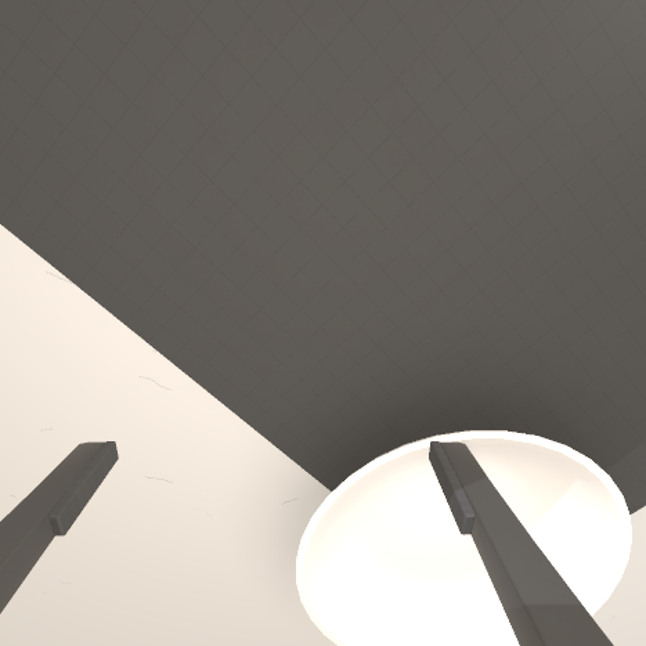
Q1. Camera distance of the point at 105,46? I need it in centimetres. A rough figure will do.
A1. 11

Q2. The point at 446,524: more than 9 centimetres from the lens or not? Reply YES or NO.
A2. YES

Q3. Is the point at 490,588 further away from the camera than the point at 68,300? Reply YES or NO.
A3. YES

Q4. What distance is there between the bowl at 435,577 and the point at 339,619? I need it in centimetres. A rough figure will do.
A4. 5

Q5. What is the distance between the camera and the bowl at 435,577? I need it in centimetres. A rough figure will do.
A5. 18

